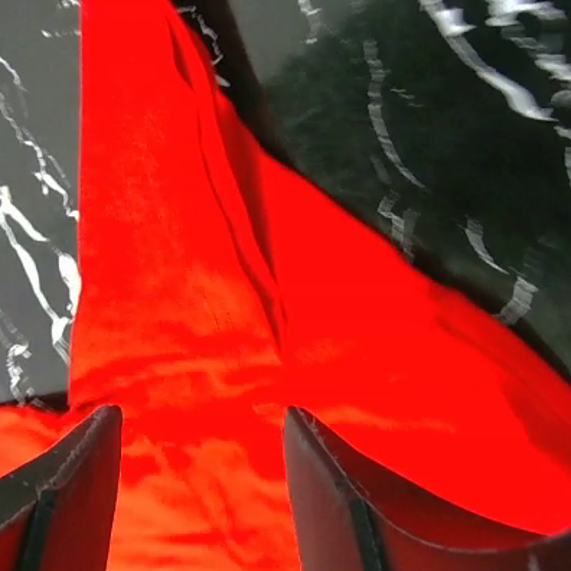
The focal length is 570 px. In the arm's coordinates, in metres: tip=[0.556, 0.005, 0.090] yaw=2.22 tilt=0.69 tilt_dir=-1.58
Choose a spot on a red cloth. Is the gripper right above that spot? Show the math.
Red cloth: pixel (238, 302)
Where the gripper would land: (309, 323)
Error right in the picture ≈ -0.027 m
Error up in the picture ≈ 0.003 m
Picture right, in the arm's axes = (cos(yaw), sin(yaw)) = (cos(2.22), sin(2.22)) = (-0.605, 0.797)
Picture up, in the arm's axes = (-sin(yaw), cos(yaw)) = (-0.797, -0.605)
Move = error right * picture right + error up * picture up = -0.027 * (-0.605, 0.797) + 0.003 * (-0.797, -0.605) = (0.014, -0.023) m
Goal = tip + move = (0.556, 0.005) + (0.014, -0.023) = (0.570, -0.018) m
Distance to move = sqrt(0.014^2 + (-0.023)^2) = 0.027 m
Lined up (within 0.02 m)? 0.027 >= 0.02, so no
